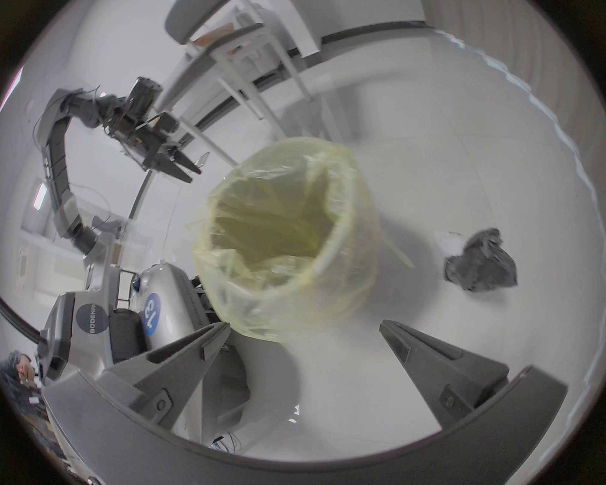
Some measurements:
Q: I'd like the distance from the camera to pixel 326,145. Measure in cm. Answer in JSON.
A: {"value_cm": 17.9}
Q: Estimate the real-world distance between pixel 228,216 and pixel 331,161. Measure in cm. Answer in JSON.
A: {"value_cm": 17.6}
Q: Estimate the distance from the camera to pixel 445,231. Measure in cm. Answer in JSON.
A: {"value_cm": 28.2}
Q: How far is pixel 264,387 located from pixel 236,315? Measure in cm. Answer in JSON.
A: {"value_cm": 37.6}
Q: Of pixel 264,387 and pixel 236,315, which lies nearer to the camera? Answer in JSON.
A: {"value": "pixel 236,315"}
